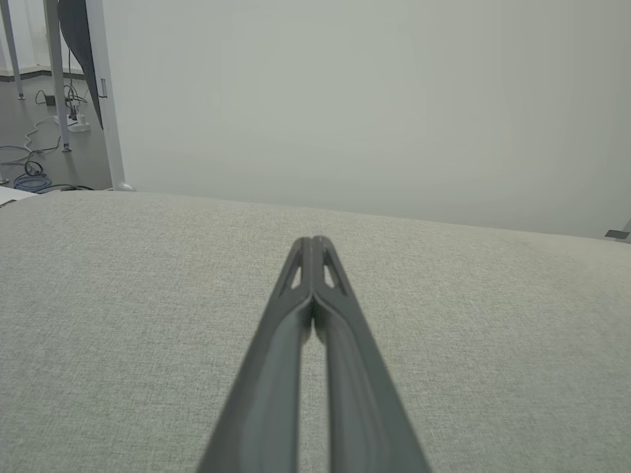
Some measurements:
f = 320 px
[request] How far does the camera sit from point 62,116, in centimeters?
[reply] 129.0
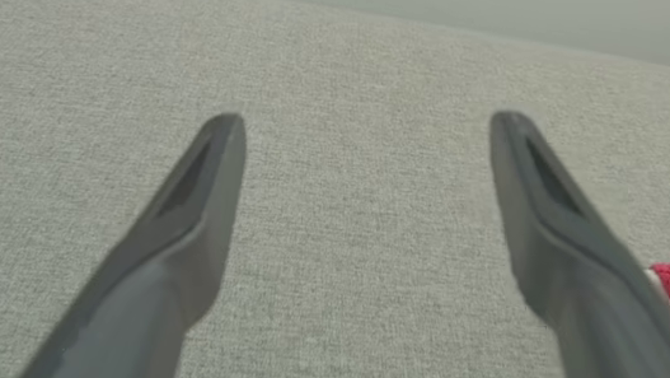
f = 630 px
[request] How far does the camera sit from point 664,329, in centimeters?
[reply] 7.0
